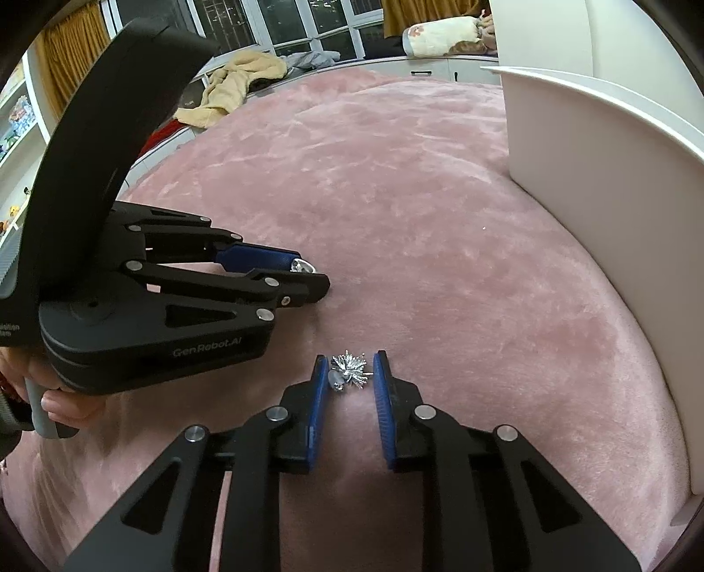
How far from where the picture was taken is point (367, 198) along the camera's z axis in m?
0.189

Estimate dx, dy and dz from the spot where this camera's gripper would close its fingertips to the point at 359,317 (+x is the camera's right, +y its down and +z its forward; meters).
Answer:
(0.002, -0.025, 0.001)

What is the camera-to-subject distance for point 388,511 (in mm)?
71

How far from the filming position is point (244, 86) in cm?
128.0

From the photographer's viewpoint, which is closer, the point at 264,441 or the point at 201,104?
the point at 264,441

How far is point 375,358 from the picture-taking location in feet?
0.361

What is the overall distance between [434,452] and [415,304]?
7.6cm

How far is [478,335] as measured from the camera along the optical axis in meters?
0.104

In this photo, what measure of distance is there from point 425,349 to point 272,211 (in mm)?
167

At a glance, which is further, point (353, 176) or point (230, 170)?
point (230, 170)

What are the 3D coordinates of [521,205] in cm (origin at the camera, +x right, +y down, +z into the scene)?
(11.5, -5.9, 15.0)

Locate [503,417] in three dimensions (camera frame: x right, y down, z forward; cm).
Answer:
(5.5, 4.5, 8.0)

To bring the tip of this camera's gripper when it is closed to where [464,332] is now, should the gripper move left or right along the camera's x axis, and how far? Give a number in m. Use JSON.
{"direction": "right", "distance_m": 0.047}

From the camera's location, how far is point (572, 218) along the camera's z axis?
12.2cm

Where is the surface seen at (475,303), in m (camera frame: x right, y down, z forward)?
(0.056, 0.005, 0.114)

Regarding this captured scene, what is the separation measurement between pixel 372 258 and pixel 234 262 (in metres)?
0.079

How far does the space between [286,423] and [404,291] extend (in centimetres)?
8.5

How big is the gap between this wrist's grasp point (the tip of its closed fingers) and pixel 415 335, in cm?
3.5

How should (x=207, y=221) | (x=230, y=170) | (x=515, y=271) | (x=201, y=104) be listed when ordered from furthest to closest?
(x=201, y=104), (x=230, y=170), (x=207, y=221), (x=515, y=271)

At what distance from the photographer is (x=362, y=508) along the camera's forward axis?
0.074 m

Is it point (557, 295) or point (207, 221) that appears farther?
point (207, 221)

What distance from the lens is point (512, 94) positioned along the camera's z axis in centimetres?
12.2

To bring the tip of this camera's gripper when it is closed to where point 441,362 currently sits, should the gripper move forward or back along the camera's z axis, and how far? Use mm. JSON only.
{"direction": "back", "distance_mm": 27}

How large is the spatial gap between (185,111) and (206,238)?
1719 mm

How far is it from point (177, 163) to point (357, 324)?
0.440 metres

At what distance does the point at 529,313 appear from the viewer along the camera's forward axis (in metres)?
0.102

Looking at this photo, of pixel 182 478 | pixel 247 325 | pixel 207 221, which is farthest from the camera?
pixel 207 221
